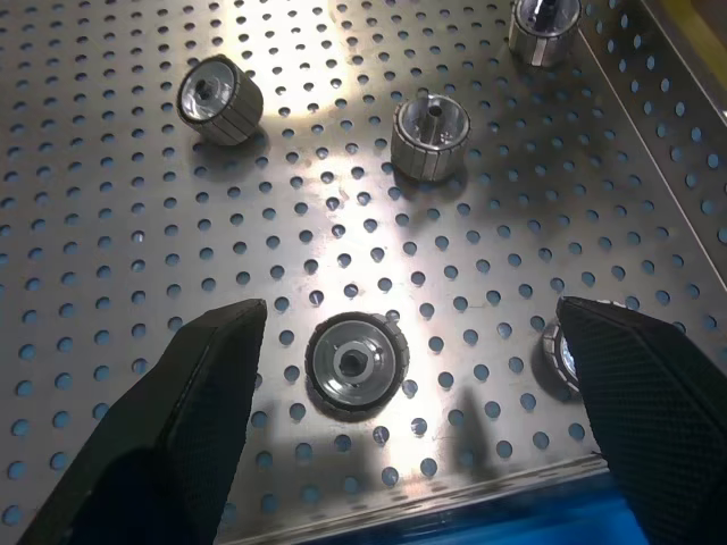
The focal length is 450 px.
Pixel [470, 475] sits 167 mm from the camera.
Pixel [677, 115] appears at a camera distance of 212 mm.
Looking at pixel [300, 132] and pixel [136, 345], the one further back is pixel [300, 132].
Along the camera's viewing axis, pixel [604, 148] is 225 mm out.
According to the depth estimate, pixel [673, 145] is 213 mm from the camera.
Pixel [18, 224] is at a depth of 211 mm.
